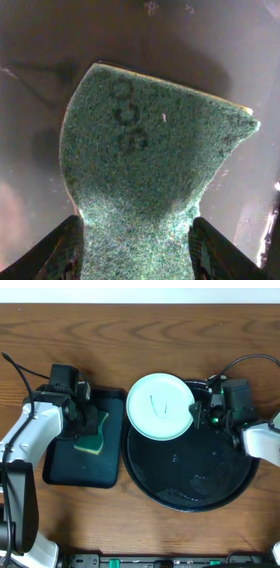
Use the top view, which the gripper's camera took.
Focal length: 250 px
**Question:** How far must I translate sideways so my jaws align with the sponge seen at x=142, y=163?
**Answer:** 0.3 cm right

**Question:** Project the fingertip-to-sponge seen at x=142, y=163 vector onto the approach axis: how long is it?
**Answer:** 1.5 cm

